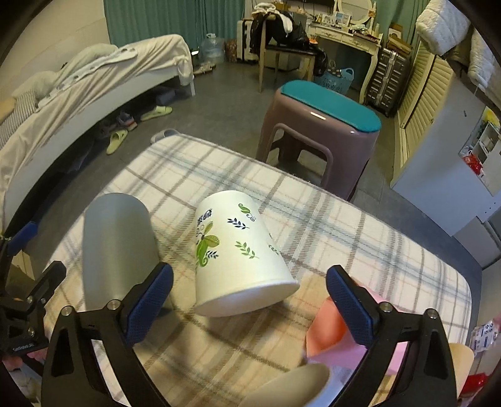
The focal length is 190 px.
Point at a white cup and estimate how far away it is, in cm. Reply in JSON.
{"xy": [242, 273], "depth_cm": 9.8}
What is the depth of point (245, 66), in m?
1.930
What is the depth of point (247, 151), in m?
1.021
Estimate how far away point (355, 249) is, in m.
0.174
